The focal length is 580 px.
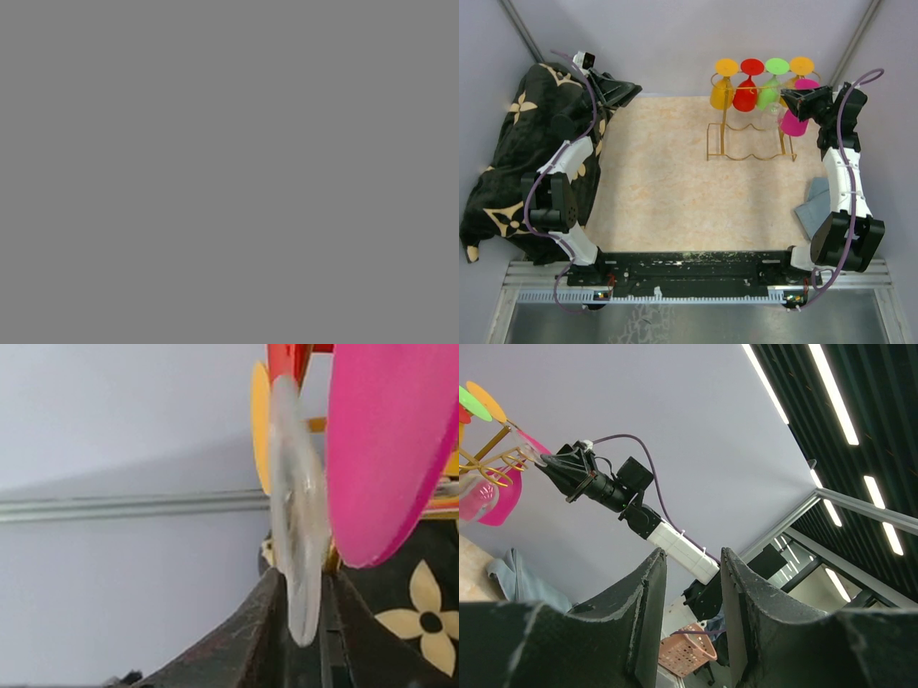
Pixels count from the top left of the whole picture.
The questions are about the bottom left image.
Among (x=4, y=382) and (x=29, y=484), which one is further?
(x=29, y=484)

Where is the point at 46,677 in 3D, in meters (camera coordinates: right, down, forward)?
(-0.288, 0.257, 0.991)

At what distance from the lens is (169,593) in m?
1.03

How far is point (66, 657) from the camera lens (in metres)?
1.00

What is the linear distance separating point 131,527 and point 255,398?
0.75 metres

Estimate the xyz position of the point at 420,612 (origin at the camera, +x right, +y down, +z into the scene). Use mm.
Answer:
(259, 133, 767)

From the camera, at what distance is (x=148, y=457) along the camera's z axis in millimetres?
915

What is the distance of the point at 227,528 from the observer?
106.6cm

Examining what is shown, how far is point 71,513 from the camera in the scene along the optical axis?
1.06m

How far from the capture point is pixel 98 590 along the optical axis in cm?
103.1

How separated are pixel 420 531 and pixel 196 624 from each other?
0.42 meters

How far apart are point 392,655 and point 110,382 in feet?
2.21

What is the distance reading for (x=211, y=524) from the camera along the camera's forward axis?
42.03 inches

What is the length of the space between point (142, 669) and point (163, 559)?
0.19m

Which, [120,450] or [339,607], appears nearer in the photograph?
[339,607]

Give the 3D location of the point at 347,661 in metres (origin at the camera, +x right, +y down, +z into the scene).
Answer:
(0.018, 0.022, 0.086)

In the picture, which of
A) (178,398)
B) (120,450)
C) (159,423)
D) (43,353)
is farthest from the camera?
(120,450)

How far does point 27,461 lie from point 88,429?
14.1cm

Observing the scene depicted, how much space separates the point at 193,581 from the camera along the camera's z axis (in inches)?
40.84

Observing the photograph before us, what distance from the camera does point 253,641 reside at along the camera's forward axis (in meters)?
0.10

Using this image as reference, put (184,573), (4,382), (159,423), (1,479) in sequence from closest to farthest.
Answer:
(4,382) < (159,423) < (1,479) < (184,573)

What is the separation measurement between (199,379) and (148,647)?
49.0 cm

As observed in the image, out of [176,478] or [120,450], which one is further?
[176,478]
